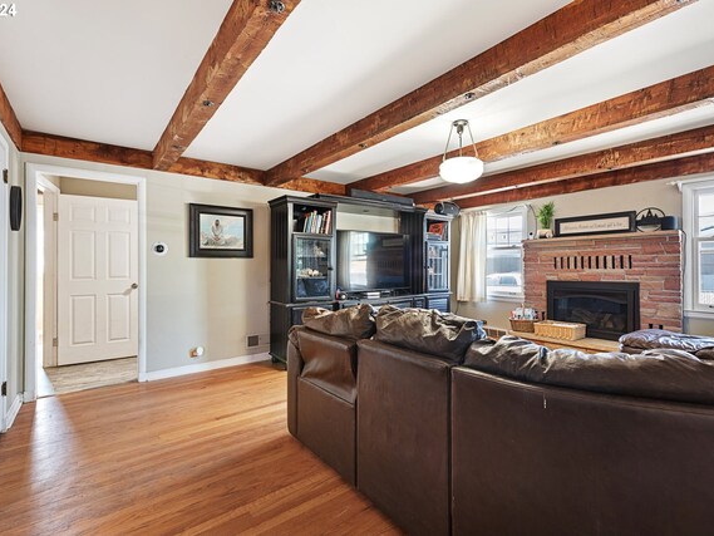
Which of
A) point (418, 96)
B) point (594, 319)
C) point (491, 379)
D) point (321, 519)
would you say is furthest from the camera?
point (594, 319)

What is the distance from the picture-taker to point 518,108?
2875mm

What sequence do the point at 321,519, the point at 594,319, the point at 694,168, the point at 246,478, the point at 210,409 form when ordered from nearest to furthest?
1. the point at 321,519
2. the point at 246,478
3. the point at 210,409
4. the point at 694,168
5. the point at 594,319

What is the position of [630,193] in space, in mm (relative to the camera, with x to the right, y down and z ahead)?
(3291, -891, 4440)

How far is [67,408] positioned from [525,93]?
14.3 feet

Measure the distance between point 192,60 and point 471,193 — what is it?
156 inches

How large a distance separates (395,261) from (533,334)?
2.08 m

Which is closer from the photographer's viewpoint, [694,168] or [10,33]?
[10,33]

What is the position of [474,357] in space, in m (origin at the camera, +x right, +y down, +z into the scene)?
(0.45, 0.34, 1.42)

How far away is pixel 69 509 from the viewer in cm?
185

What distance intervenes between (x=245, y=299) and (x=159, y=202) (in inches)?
55.8

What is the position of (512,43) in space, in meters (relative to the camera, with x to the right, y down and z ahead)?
(0.81, -1.17, 1.94)

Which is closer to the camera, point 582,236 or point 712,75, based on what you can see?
point 712,75

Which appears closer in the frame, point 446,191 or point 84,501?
point 84,501

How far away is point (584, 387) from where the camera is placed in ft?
3.71

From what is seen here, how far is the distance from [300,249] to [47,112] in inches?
98.5

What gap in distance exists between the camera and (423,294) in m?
5.47

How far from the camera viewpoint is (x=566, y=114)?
303cm

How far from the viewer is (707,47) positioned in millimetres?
2074

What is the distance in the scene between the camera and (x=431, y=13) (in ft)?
5.77

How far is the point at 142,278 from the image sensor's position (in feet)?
12.7

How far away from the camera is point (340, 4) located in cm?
169

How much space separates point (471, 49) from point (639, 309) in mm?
3808
